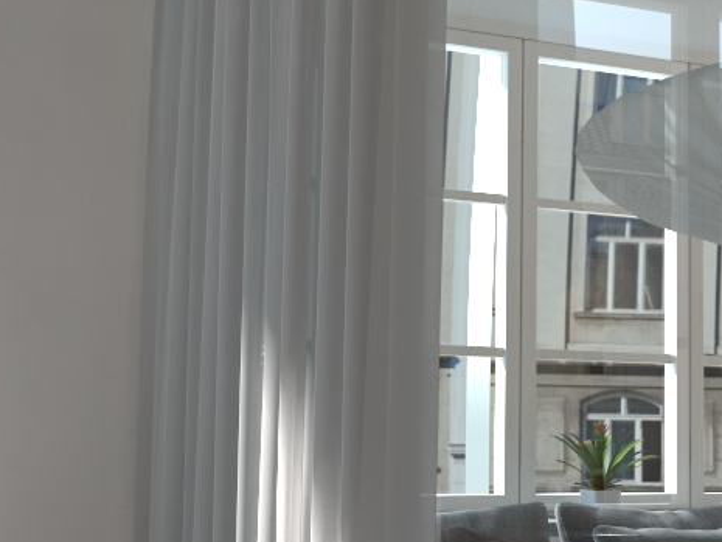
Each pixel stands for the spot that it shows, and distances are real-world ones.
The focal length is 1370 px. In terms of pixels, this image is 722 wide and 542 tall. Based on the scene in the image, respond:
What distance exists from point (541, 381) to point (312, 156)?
0.74m

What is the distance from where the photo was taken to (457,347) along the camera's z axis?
177cm

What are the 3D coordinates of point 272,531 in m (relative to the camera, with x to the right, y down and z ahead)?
(-0.14, 0.40, 2.13)

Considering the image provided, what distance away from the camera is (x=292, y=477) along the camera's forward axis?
2022 mm

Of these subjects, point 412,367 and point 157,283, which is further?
point 157,283

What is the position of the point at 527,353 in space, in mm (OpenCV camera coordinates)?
(193, 95, 1580)

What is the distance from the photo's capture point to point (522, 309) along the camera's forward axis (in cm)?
160

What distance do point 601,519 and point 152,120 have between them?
6.58 ft

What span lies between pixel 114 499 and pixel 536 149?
1.95m

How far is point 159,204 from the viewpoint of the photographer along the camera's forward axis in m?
3.12

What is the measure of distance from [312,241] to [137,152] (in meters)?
1.32

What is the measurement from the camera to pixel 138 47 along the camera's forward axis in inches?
133

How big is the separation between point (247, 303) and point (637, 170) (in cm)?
102

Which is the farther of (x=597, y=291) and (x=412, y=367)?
(x=412, y=367)

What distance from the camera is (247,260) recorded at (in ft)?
7.47

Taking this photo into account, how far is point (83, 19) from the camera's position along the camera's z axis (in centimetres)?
335

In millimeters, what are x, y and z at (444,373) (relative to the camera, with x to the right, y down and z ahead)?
(111, 135, 1804)

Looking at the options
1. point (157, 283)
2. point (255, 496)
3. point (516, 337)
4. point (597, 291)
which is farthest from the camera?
point (157, 283)

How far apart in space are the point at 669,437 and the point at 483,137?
1.88ft

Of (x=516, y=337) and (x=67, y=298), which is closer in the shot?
(x=516, y=337)

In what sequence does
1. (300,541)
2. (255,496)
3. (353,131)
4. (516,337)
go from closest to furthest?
1. (516,337)
2. (353,131)
3. (300,541)
4. (255,496)

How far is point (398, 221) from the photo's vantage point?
166 centimetres

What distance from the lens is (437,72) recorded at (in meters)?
1.69
